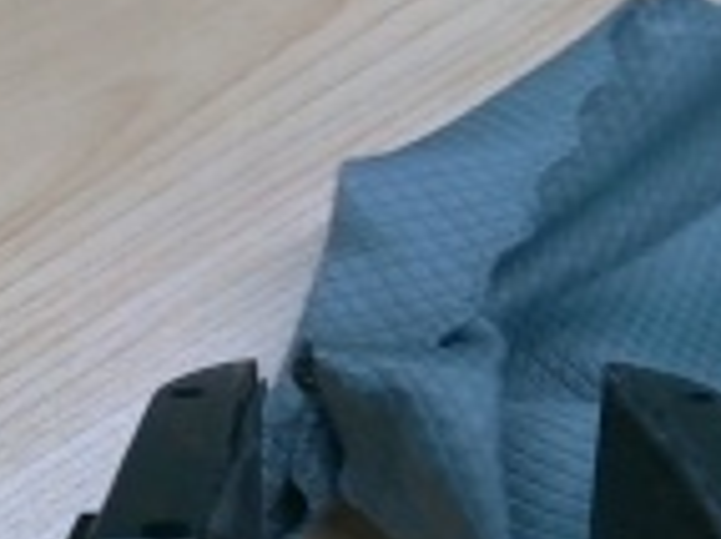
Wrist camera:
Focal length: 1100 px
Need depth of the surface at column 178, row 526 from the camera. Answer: 2.9 inches
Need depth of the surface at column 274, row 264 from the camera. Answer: 7.4 inches
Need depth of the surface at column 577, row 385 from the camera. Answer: 6.7 inches
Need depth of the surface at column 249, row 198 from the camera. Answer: 7.7 inches
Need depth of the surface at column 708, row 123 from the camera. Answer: 7.4 inches
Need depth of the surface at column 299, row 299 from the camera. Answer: 7.2 inches
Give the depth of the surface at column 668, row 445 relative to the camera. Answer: 3.4 inches
